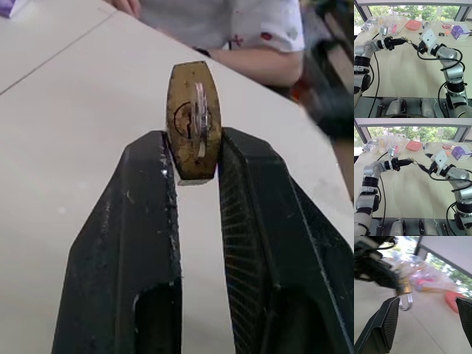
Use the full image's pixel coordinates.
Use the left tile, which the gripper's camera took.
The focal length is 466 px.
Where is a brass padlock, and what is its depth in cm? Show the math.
Position in the image: (191, 120)
Edge pixels: (168, 124), (220, 120)
Span in the image = √((220 - 168)² + (124 - 120)²) = 52 px
Actual span ≈ 1.1 cm
Distance = focal length · actual span / span in the image = 466 · 1.1 / 52 = 9.9 cm
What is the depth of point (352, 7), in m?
0.185
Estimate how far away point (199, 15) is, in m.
0.949
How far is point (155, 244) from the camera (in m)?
0.063
